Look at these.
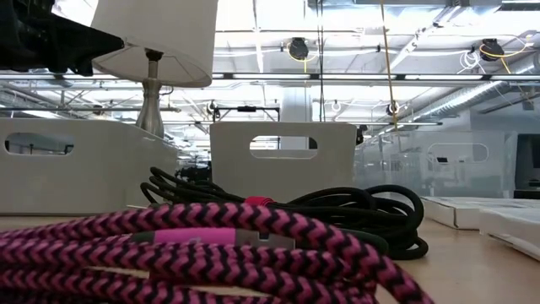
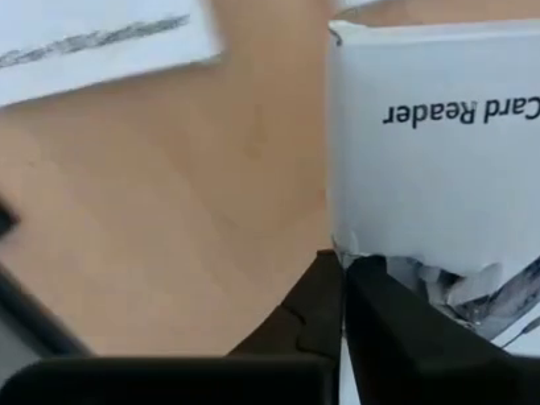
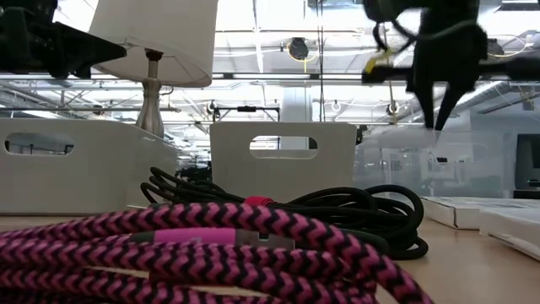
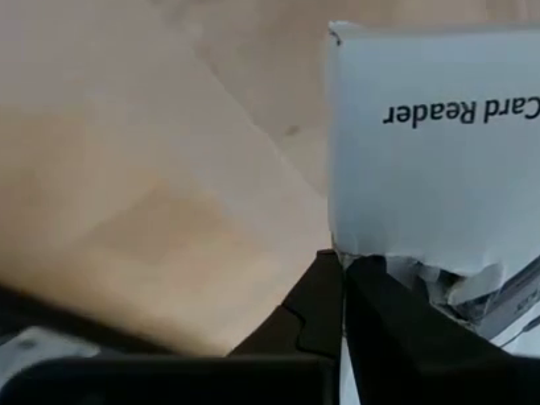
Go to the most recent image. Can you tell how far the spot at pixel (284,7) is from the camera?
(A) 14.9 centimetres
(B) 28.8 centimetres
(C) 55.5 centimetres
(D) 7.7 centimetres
A
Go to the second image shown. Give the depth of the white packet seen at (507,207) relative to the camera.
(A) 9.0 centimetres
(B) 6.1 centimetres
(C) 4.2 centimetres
A
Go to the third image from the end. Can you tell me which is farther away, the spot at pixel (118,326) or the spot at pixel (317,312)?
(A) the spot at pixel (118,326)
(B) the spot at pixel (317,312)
A
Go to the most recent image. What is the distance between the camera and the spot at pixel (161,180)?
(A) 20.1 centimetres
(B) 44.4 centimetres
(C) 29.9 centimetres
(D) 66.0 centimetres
A
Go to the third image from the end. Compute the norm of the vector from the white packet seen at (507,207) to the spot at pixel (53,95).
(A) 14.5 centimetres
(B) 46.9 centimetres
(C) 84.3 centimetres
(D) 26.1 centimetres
A
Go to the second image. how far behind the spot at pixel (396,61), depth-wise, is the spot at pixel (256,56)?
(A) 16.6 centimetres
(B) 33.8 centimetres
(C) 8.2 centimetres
C
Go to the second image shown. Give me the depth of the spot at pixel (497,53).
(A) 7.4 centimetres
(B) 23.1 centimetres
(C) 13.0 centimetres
A
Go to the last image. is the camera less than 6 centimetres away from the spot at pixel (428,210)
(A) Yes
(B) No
B
